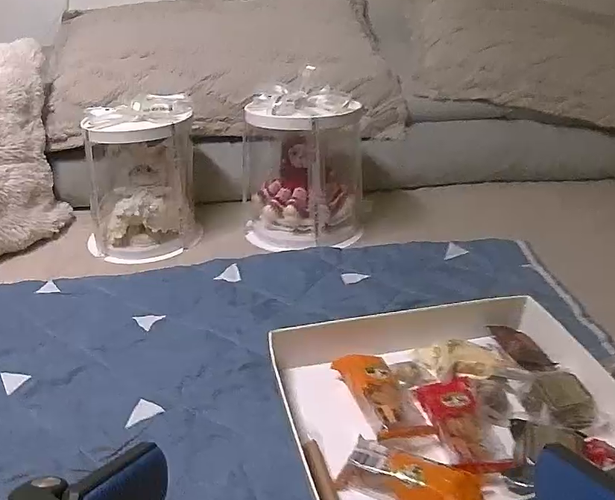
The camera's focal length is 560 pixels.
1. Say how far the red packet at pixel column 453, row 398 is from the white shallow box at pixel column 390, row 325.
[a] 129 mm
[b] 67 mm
[a]
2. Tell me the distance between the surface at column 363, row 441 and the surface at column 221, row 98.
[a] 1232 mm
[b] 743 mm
[b]
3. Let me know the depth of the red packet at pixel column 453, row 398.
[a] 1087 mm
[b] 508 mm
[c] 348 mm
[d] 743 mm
[b]
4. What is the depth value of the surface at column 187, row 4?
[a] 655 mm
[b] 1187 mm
[b]
